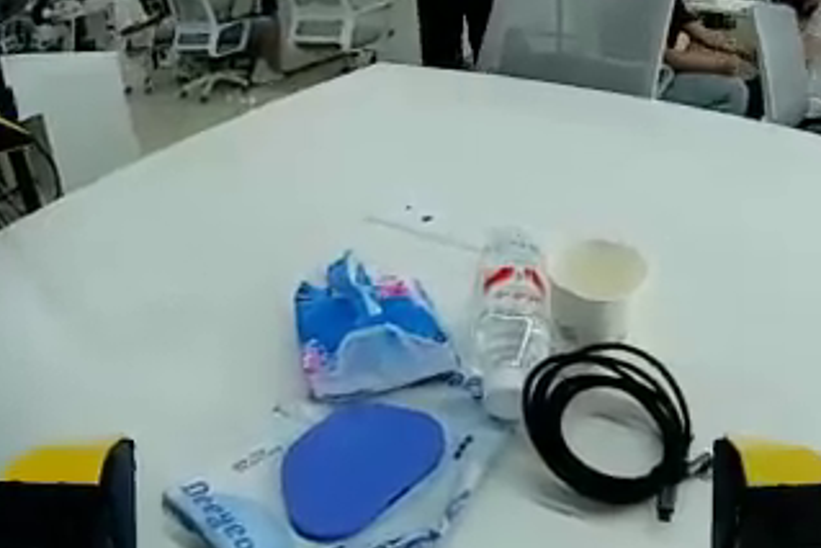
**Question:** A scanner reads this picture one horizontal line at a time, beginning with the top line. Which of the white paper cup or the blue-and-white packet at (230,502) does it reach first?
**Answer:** The white paper cup.

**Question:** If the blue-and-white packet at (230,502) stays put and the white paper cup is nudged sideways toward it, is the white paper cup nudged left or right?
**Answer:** Left.

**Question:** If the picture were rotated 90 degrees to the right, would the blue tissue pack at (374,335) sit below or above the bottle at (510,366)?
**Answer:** Above.

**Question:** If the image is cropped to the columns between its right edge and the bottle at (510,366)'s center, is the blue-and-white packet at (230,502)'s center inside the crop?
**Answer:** No.

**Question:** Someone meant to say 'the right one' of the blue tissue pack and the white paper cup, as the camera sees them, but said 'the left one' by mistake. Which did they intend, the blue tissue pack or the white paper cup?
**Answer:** The white paper cup.

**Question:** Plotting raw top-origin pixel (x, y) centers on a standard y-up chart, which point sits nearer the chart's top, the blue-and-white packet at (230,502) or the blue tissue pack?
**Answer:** The blue-and-white packet.

